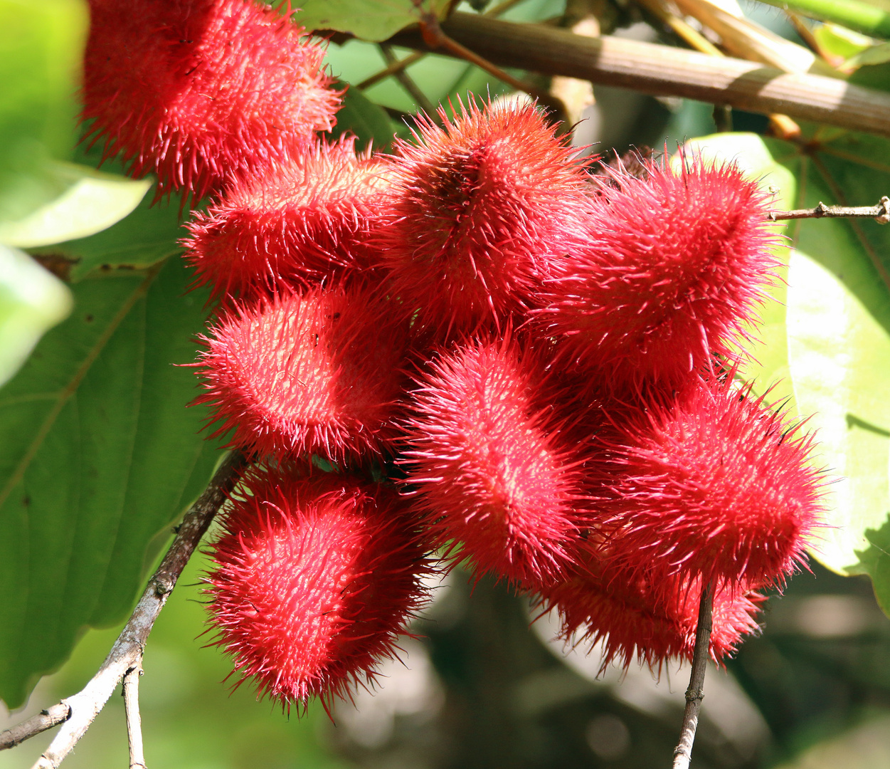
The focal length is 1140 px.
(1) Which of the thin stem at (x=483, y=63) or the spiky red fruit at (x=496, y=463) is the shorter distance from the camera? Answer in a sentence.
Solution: Of the two, the thin stem at (x=483, y=63) and the spiky red fruit at (x=496, y=463), the one nearest the camera is the spiky red fruit.
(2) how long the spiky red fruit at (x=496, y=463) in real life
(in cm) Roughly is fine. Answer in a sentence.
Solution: The estimated length of the spiky red fruit at (x=496, y=463) is 4 cm.
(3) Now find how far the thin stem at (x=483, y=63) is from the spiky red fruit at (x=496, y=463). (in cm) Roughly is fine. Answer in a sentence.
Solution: The Euclidean distance from the spiky red fruit at (x=496, y=463) to the thin stem at (x=483, y=63) measures 10 cm.
